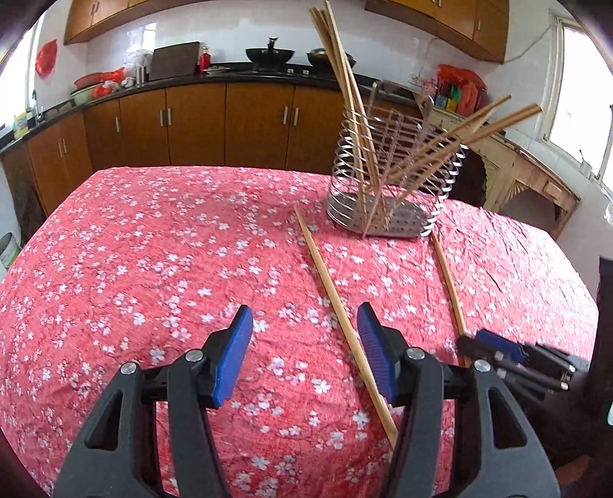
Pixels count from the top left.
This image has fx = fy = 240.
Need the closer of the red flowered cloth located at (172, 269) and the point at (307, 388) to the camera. Pretty sure it's the point at (307, 388).
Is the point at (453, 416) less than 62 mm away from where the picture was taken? No
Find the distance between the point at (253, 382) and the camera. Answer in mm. 126 mm, roughly.
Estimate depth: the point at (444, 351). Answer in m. Approximately 0.16 m.
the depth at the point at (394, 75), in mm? I'd say 1363 mm.
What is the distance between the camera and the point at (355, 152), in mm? Roughly 213 mm.
